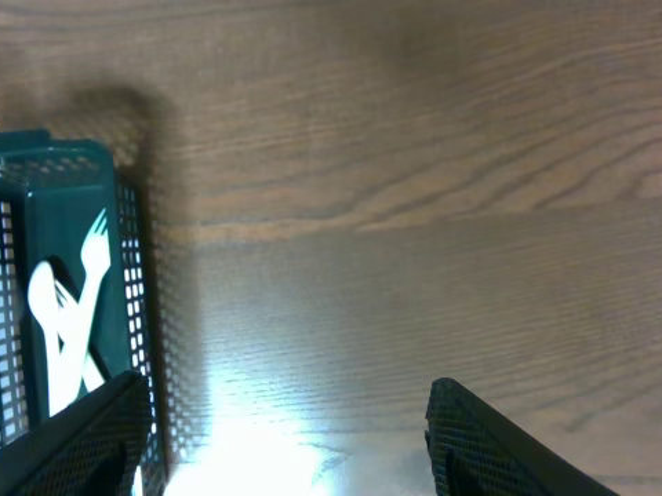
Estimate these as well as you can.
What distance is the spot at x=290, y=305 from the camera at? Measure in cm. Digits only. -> 36.4
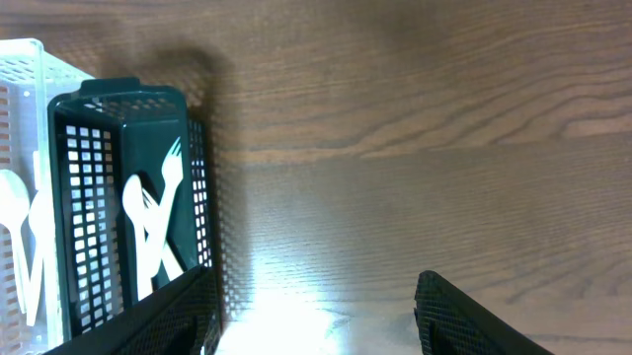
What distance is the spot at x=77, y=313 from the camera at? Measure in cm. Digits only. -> 29.5
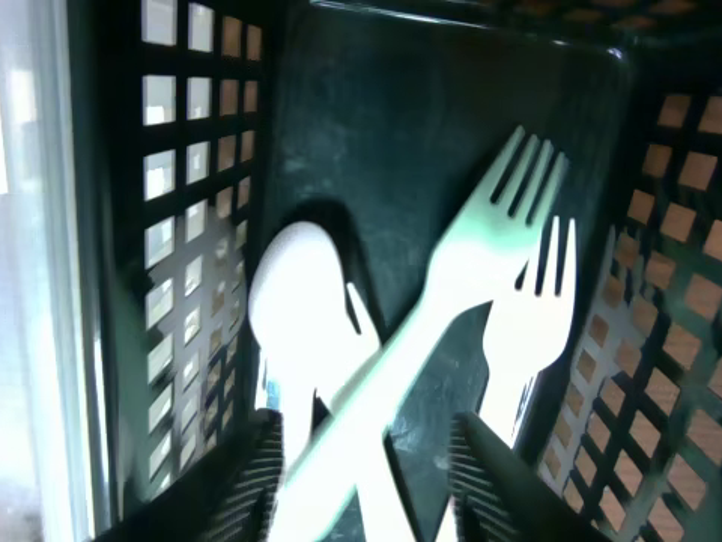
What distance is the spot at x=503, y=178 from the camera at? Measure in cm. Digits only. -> 13.9
